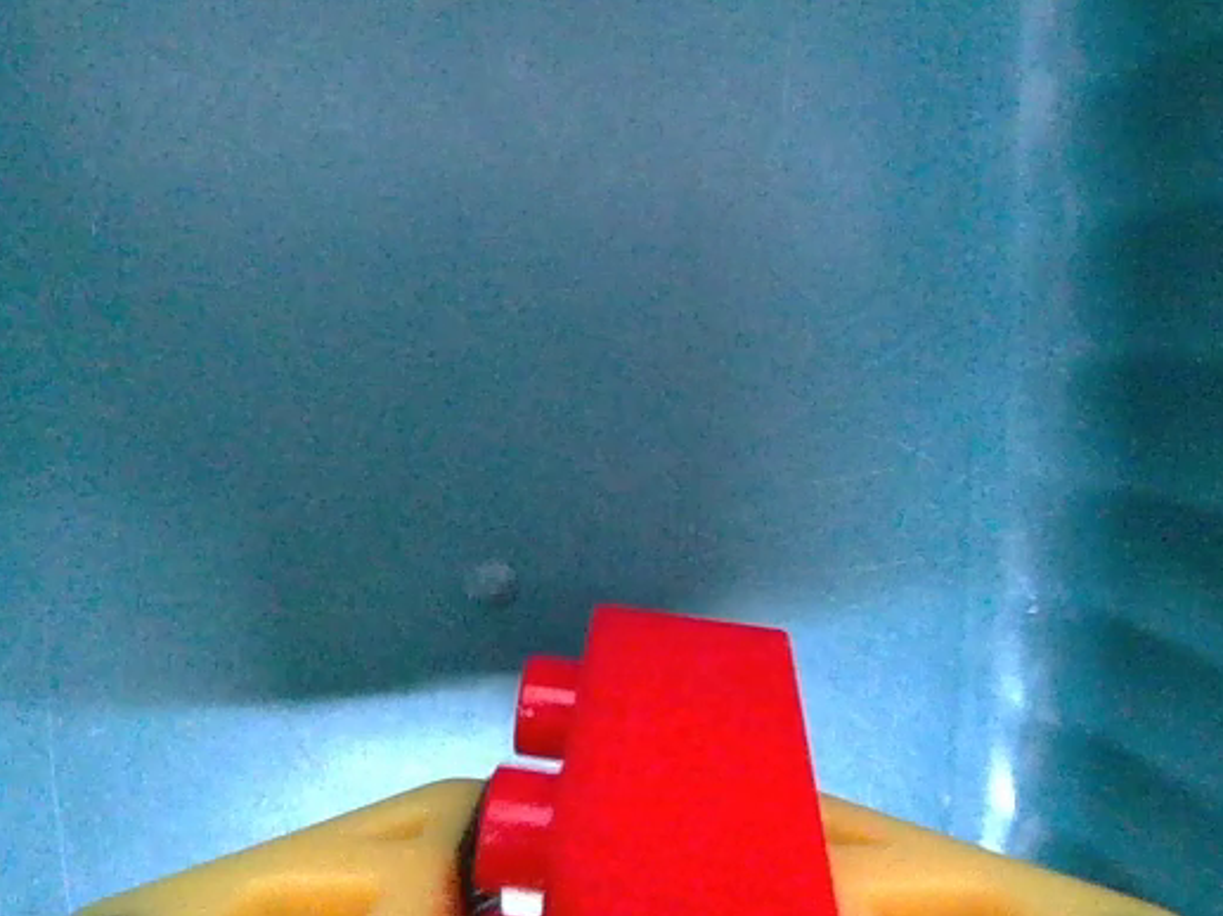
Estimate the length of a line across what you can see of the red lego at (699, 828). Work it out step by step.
Real span ≈ 2.5 cm
Edge pixels: (479, 828), (822, 828)
Span in the image = 822 − 479 = 343 px
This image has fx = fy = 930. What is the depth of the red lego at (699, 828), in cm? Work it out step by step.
Distance = focal length × real span / span in the image = 930 × 2.5 / 343 = 6.8 cm
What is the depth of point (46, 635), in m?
0.099
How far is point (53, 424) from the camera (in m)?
0.094
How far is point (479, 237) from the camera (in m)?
0.097
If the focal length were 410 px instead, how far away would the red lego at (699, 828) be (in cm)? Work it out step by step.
Distance = focal length × real span / span in the image = 410 × 2.5 / 343 = 3.0 cm
